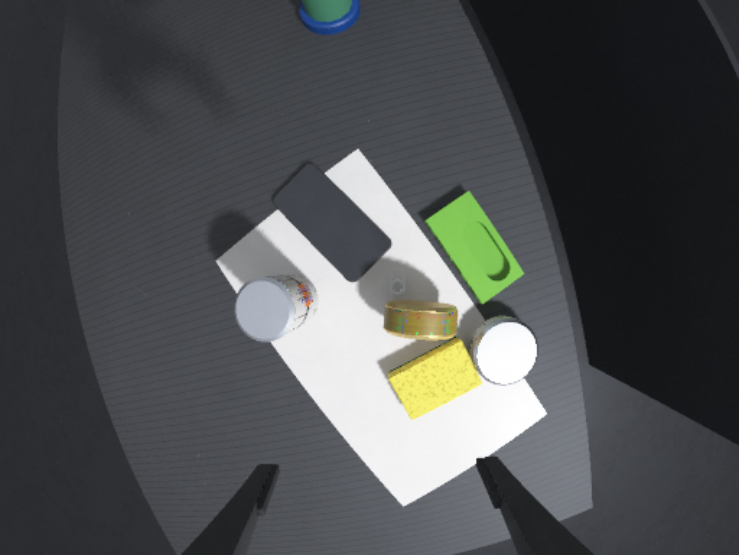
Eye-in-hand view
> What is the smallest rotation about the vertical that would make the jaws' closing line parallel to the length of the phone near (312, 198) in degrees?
47°
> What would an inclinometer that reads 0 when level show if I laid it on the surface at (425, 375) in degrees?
0°
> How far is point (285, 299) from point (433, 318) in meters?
0.153 metres
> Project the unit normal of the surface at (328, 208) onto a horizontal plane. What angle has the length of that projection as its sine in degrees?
0°
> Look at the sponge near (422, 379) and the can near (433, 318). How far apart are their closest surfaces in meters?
0.015 metres
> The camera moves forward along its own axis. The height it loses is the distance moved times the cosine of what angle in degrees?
5°
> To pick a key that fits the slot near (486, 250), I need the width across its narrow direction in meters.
0.034 metres
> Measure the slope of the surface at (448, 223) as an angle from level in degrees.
0°
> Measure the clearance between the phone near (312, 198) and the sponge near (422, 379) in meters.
0.122 metres
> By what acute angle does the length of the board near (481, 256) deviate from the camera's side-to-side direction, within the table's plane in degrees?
55°
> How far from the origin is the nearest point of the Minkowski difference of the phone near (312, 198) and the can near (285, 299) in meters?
0.035 metres
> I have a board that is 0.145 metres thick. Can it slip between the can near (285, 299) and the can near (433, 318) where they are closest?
no
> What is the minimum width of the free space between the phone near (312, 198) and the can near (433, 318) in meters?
0.050 metres
